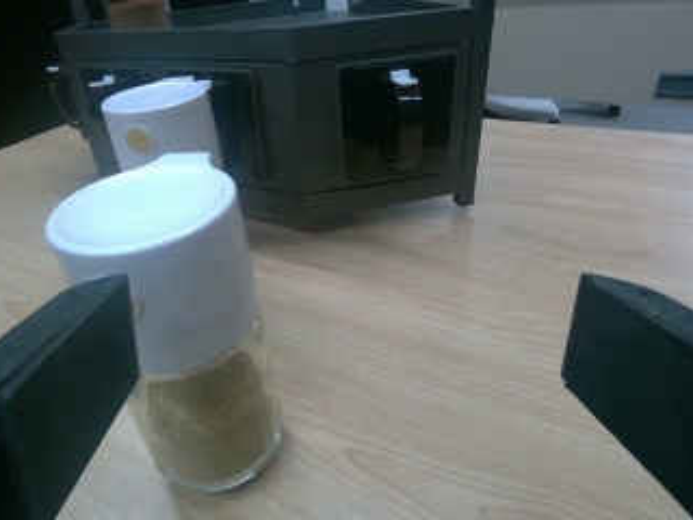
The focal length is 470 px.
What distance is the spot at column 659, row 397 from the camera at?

Around 7.7cm

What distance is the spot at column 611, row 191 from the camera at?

Around 42.2cm

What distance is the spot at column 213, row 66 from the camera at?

Around 33.4cm

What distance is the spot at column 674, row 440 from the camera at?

Around 7.5cm

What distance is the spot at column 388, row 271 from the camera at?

Around 34.0cm

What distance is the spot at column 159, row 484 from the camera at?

Around 20.8cm

